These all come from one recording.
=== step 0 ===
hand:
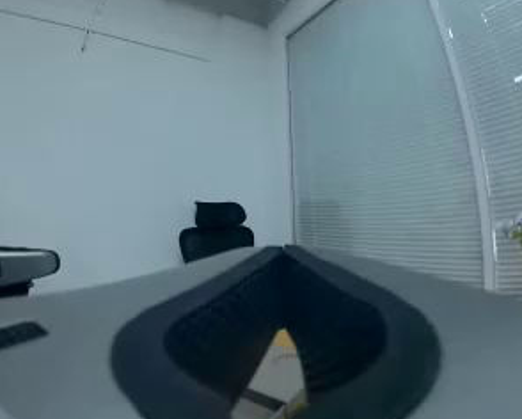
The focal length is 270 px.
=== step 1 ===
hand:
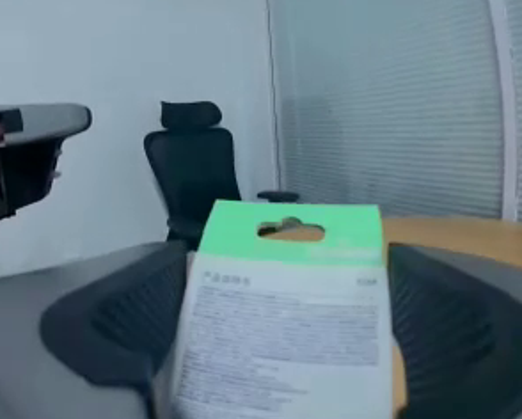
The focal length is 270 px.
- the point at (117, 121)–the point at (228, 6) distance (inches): 36.3
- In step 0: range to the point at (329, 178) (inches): 54.9
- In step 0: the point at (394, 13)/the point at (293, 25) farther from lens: point at (293, 25)
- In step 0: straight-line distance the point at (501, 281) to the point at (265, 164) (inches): 58.0
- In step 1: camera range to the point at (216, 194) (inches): 55.3
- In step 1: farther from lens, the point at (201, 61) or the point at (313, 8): point at (201, 61)
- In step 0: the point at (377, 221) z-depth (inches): 45.7
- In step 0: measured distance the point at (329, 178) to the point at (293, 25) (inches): 43.3
